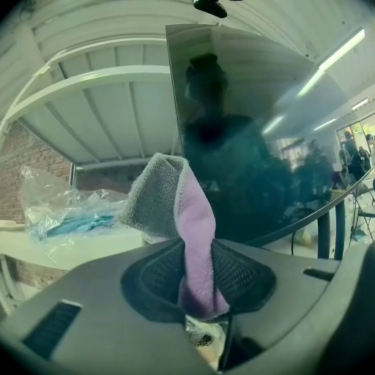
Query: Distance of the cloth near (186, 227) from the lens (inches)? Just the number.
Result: 4.1
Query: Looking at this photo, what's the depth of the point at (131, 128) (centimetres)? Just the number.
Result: 44.1
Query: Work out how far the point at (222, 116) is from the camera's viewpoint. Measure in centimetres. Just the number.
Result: 13.4
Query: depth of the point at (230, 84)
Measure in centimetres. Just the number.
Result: 13.0
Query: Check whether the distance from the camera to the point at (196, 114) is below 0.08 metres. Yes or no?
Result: no
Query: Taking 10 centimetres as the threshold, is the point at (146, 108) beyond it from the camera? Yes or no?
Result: yes
